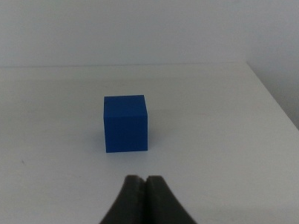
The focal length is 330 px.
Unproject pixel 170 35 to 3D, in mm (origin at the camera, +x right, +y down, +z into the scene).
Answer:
(40, -144, 635)

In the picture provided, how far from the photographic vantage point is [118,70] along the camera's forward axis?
2.060 feet

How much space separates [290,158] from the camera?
400mm

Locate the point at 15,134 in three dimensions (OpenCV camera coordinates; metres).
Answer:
(-0.178, 0.030, 0.434)

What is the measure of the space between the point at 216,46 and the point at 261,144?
28.1 cm

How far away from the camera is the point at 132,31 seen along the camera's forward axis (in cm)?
62.7

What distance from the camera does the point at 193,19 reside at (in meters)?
0.623

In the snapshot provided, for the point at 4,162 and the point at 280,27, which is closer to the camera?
the point at 4,162

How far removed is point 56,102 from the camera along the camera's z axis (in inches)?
20.33

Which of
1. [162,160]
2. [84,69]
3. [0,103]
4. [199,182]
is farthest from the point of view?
[84,69]

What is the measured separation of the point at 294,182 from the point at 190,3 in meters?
0.372

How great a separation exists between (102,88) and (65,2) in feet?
0.582

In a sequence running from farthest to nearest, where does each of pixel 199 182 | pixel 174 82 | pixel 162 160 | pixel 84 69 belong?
pixel 84 69 → pixel 174 82 → pixel 162 160 → pixel 199 182

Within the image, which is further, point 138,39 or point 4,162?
point 138,39

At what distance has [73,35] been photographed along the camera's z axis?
623 mm

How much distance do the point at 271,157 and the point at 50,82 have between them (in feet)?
1.232

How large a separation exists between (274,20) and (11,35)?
19.16 inches

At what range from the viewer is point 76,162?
0.385 metres

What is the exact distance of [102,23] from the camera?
2.022 feet

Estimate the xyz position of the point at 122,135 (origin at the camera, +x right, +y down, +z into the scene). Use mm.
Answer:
(-31, 27, 390)

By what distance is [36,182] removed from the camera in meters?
0.355

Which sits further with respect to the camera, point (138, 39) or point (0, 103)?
point (138, 39)
